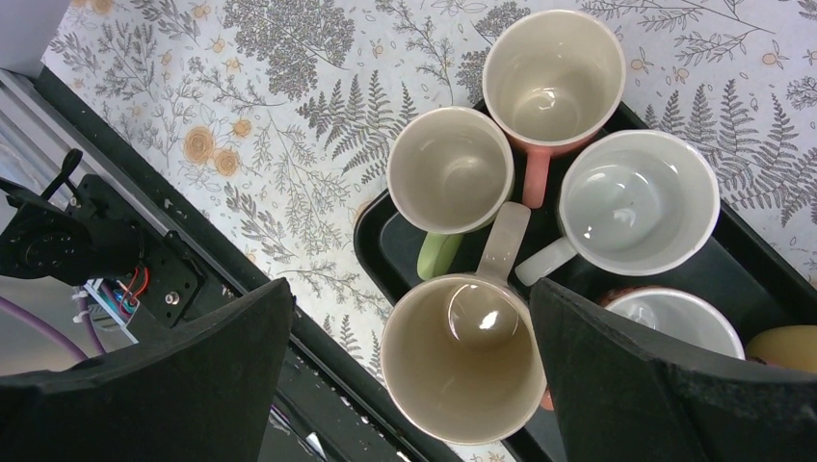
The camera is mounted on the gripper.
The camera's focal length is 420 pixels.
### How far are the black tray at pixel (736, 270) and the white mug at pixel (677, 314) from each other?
~114 mm

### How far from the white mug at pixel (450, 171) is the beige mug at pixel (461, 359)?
Close to 157 mm.

